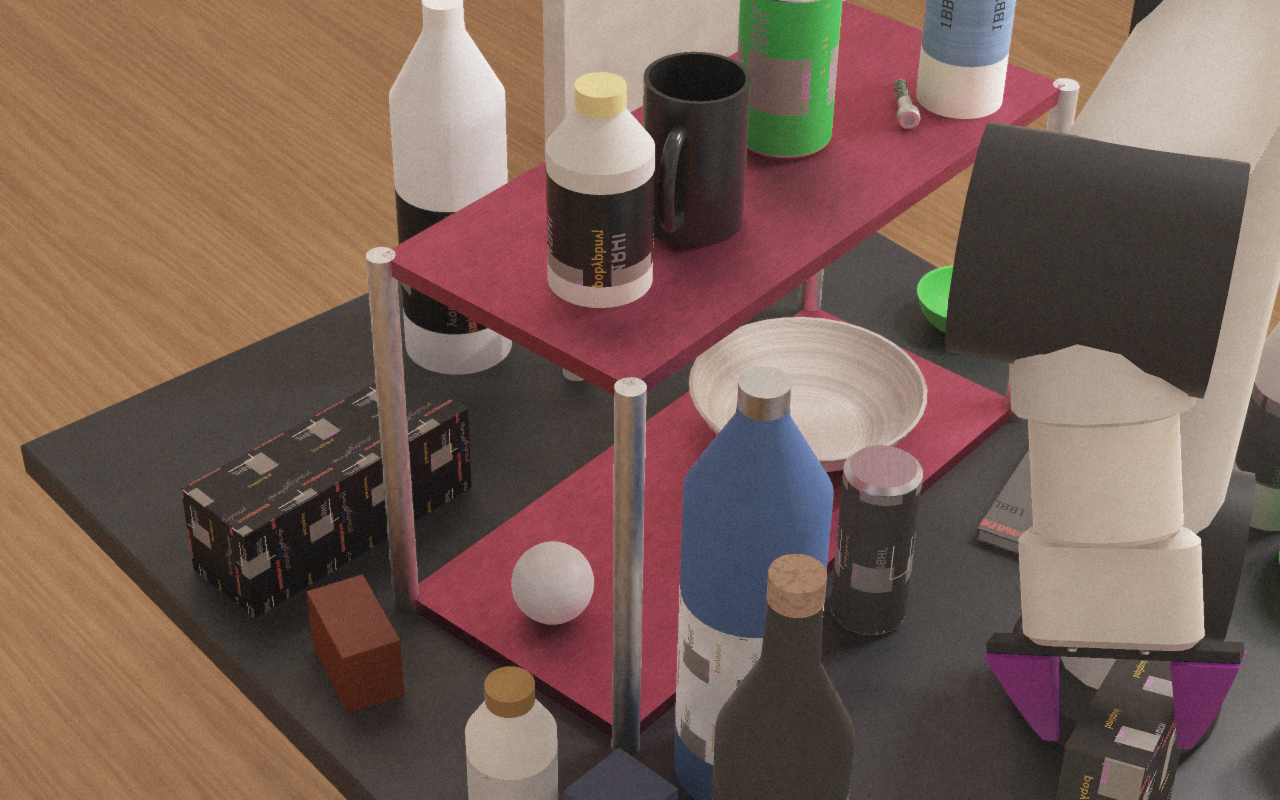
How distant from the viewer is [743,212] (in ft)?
4.36

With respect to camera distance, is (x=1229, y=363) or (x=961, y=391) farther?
(x=961, y=391)

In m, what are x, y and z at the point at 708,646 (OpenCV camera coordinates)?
(0.041, 0.148, 1.255)

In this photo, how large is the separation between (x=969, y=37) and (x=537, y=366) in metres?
0.48

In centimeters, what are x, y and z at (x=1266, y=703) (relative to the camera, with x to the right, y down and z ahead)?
(42.3, 20.5, 141.7)

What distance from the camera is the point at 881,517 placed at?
1.39 metres

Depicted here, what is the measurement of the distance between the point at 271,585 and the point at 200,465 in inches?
6.96

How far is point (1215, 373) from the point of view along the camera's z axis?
118.3 centimetres

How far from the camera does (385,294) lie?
4.294ft

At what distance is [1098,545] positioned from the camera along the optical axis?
965mm

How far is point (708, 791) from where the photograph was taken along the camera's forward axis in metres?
1.33

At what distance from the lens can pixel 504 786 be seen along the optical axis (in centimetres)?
125.4

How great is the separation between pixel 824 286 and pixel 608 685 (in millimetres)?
526

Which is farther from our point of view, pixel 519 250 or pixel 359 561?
pixel 359 561

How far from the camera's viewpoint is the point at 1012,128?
0.96 meters

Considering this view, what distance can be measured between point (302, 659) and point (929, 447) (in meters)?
0.51
